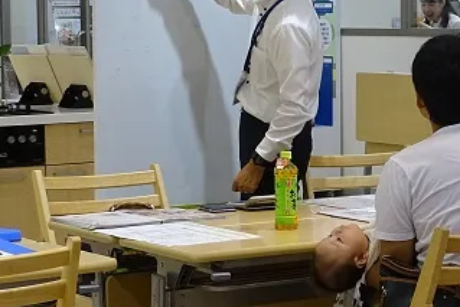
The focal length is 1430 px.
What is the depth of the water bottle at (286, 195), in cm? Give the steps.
Opposite edges: (286, 151), (286, 230)
Physical span ~ 24.2 cm
Span in pixels = 230 - 151 = 79 px
Distance from the camera = focal length * physical span / span in pixels = 1430 * 24.2 / 79 = 438.1 cm
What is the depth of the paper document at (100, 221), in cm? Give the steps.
Opposite edges: (52, 225), (151, 216)
Physical span ~ 31.5 cm
Span in pixels = sqrt((151 - 52)**2 + (225 - 216)**2) = 99 px
Distance from the camera = focal length * physical span / span in pixels = 1430 * 31.5 / 99 = 455.0 cm
